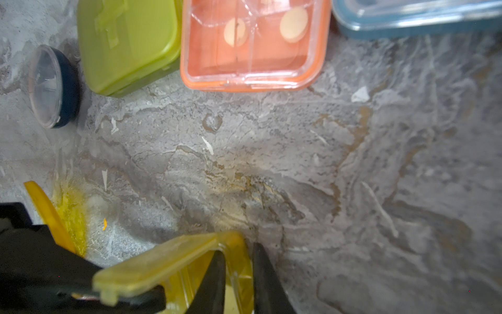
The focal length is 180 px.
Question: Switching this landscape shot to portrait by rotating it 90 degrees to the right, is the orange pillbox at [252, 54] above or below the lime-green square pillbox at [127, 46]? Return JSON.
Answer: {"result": "below"}

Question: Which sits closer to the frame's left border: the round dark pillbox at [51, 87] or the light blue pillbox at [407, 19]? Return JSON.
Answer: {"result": "the round dark pillbox"}

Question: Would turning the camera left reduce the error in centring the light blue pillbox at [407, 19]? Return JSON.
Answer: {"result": "no"}

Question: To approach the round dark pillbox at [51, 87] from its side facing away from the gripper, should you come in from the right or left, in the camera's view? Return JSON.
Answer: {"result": "left"}

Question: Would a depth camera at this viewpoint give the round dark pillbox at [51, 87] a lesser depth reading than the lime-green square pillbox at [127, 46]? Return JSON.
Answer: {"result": "no"}

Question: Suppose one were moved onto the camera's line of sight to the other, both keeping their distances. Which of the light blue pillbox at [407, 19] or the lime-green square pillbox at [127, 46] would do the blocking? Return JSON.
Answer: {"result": "the light blue pillbox"}

